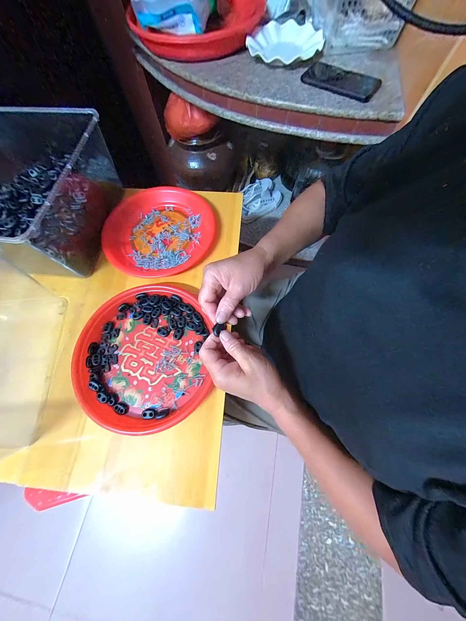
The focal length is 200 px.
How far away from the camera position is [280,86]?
1.586ft

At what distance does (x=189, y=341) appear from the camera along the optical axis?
36.5cm

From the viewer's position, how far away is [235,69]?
20.25 inches

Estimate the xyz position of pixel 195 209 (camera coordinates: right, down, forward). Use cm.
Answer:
(-8.5, -22.8, 46.2)

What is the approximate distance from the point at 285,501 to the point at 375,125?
113.6cm

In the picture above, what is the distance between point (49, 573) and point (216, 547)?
154.4 cm

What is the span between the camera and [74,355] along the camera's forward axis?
349 mm

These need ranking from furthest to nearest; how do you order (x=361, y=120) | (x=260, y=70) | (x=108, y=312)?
(x=260, y=70), (x=361, y=120), (x=108, y=312)

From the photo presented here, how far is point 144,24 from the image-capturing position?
47.8 centimetres

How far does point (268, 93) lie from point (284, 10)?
362mm

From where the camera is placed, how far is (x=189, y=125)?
0.715 m

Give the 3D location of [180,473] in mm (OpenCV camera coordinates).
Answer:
(-78, 243, 305)

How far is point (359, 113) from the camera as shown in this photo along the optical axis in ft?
1.460

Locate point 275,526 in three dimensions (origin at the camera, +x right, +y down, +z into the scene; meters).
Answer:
(0.141, 0.720, 0.682)

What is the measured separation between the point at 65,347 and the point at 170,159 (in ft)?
2.641

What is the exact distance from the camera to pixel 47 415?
33.5cm

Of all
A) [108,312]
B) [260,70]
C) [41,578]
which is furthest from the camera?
[41,578]

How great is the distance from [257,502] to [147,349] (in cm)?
76.1

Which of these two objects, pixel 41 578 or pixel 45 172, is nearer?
pixel 45 172

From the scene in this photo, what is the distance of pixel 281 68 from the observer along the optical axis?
1.627 ft

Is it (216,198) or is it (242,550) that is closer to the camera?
(216,198)

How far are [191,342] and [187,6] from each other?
72.4 centimetres

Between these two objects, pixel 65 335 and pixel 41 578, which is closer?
pixel 65 335
